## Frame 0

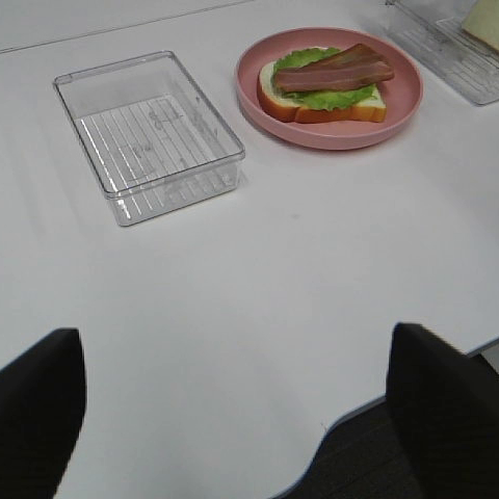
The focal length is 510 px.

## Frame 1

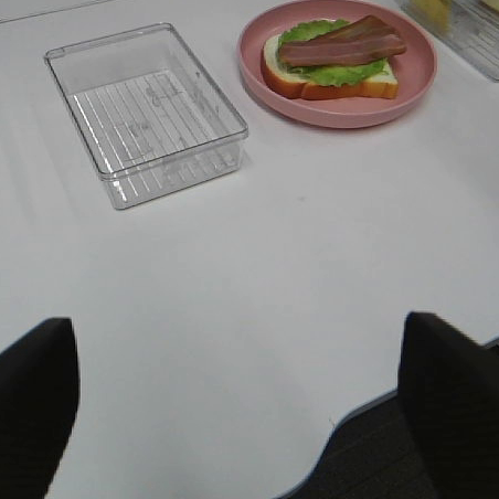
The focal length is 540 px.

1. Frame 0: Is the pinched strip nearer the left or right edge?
right
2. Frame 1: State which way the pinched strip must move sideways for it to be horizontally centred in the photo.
left
